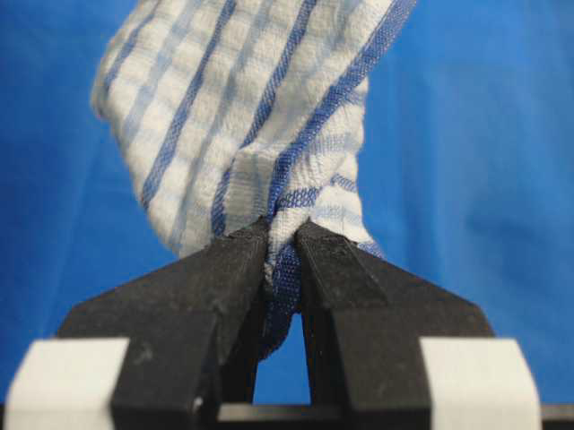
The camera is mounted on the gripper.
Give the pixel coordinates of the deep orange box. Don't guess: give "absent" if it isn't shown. absent
Range to the blue table cloth at (484, 161)? Don't guess: give "absent" if it isn't shown. Around 54.1 centimeters
